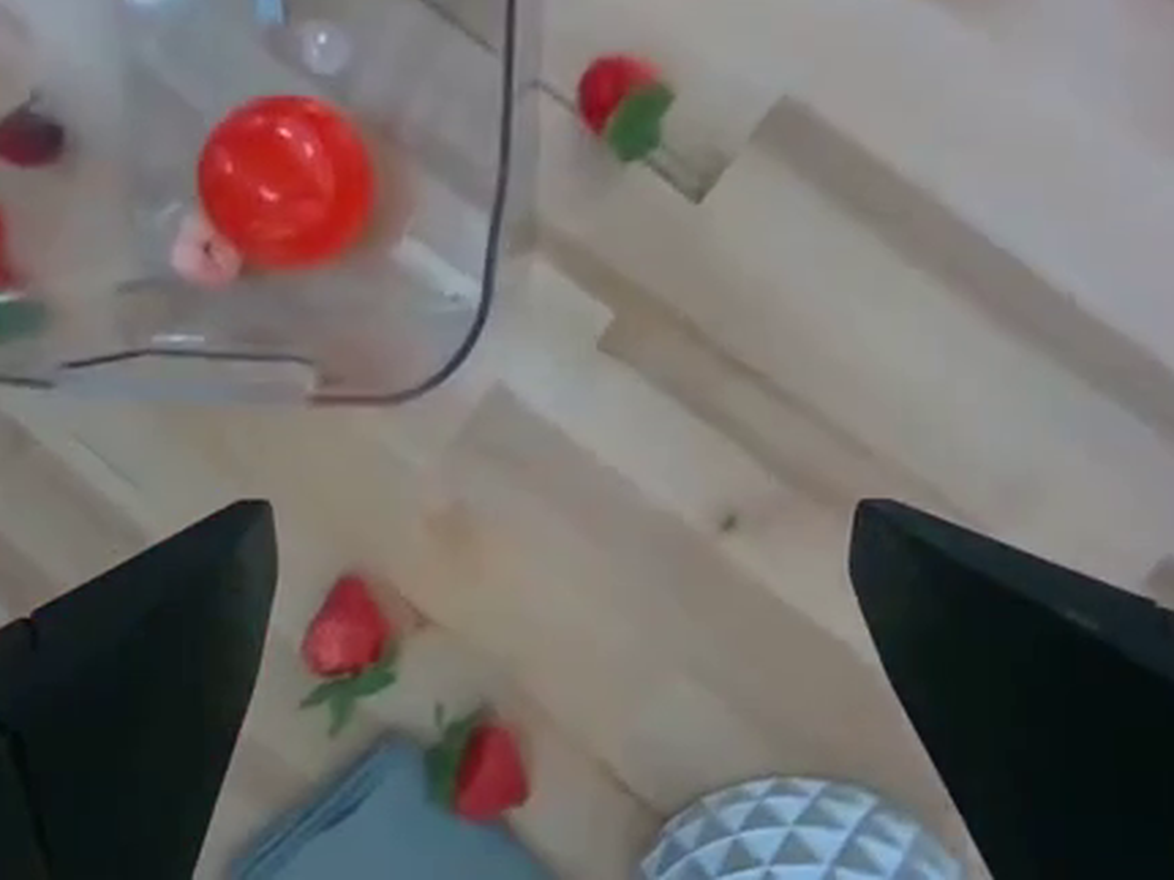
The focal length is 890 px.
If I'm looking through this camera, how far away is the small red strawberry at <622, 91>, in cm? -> 27.4 cm.
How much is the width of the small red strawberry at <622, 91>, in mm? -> 32 mm.
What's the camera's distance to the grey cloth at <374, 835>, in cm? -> 32.3 cm.
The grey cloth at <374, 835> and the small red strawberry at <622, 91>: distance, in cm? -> 27.4 cm.
